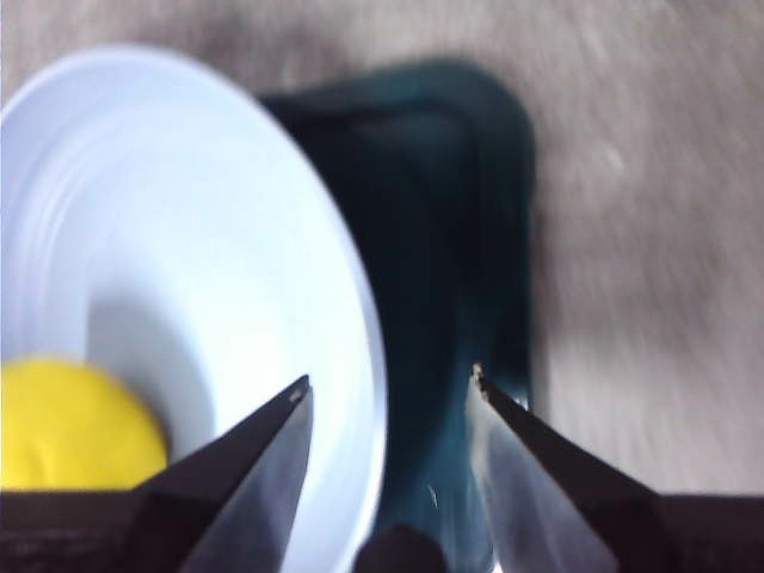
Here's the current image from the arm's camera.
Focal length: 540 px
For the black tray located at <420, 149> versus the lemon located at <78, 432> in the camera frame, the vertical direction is up.
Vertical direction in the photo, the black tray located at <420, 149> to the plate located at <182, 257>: down.
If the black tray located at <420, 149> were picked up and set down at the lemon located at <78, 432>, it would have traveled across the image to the left.
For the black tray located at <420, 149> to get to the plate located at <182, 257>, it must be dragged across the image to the left.
